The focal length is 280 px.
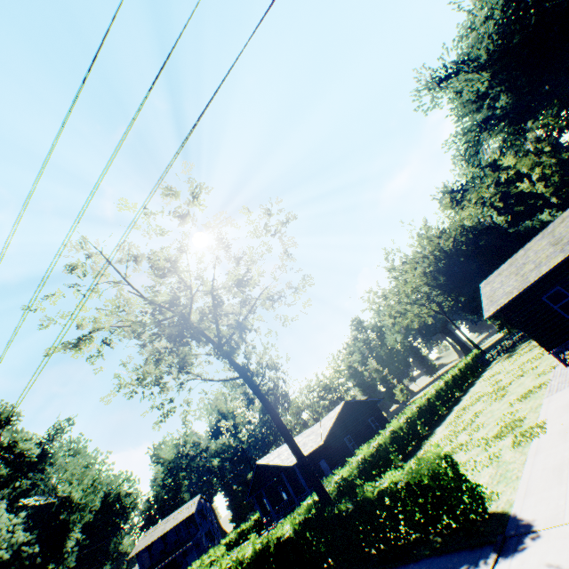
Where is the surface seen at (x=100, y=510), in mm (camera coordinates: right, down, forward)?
(-38906, 47719, 60000)

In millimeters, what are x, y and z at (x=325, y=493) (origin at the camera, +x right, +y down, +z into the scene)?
(2445, 12384, 16828)

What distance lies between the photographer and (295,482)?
34031 mm

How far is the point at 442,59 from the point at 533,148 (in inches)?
639

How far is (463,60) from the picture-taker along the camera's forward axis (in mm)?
31156

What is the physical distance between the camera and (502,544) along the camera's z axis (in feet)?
23.4

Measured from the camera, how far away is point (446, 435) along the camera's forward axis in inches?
808

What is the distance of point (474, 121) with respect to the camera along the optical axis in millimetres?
36562

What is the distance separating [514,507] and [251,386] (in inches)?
572

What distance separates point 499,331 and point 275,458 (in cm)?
3655

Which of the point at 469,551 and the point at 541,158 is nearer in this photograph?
the point at 469,551

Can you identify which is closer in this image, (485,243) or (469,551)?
(469,551)

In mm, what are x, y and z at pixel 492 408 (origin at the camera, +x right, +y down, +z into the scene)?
(13809, 8215, 18844)

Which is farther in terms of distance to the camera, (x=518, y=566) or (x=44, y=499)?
(x=44, y=499)

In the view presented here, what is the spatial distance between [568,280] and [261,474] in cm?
3095

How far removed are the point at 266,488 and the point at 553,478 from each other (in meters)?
38.9

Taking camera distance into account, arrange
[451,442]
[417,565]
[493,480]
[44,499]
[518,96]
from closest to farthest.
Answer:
[417,565], [493,480], [451,442], [44,499], [518,96]

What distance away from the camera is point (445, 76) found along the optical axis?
35.8 m

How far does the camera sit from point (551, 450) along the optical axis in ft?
31.4

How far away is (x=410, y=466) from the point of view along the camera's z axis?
9.74 metres

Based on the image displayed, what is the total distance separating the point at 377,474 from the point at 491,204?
49.5 m

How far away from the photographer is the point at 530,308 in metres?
17.1

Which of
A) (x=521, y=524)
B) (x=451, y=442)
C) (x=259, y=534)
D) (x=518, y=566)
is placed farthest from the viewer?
(x=259, y=534)
